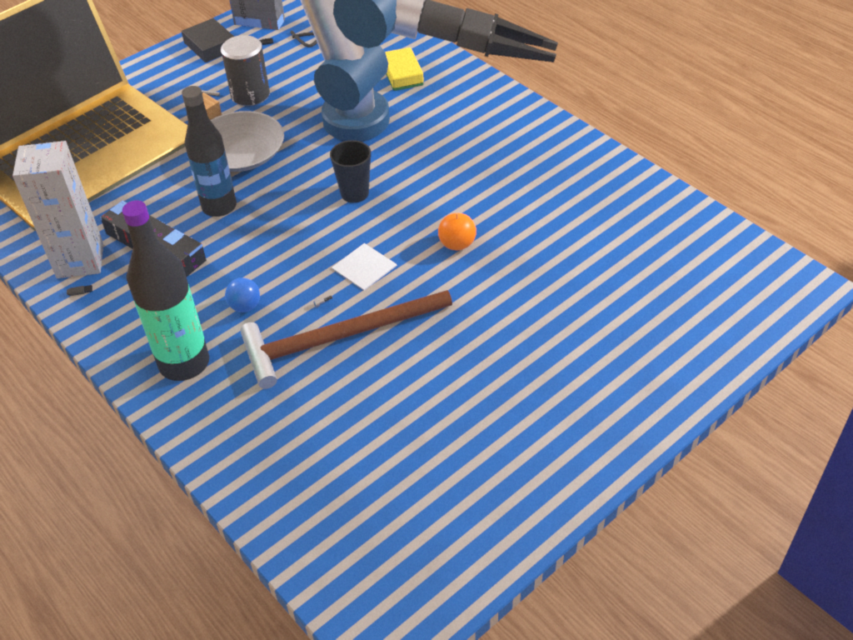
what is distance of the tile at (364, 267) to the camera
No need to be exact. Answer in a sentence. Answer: Looking through the camera, the tile at (364, 267) is about 1.6 m away.
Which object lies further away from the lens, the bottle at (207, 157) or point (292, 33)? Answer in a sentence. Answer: Of the bottle at (207, 157) and point (292, 33), the one with the larger depth is point (292, 33).
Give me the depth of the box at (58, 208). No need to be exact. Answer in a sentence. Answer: Seen from the camera, the box at (58, 208) lies at a depth of 1.5 m.
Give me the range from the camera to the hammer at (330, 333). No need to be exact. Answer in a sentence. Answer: The z-distance from the camera to the hammer at (330, 333) is 1.5 m.
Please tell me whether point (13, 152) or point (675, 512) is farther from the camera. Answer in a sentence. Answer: Given point (13, 152) and point (675, 512), the farther one from the lens is point (675, 512).
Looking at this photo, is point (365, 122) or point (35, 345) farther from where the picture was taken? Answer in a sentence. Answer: Between point (365, 122) and point (35, 345), the object deeper in the scene is point (35, 345).
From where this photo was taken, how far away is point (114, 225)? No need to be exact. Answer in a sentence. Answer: Point (114, 225) is at a depth of 1.7 m.
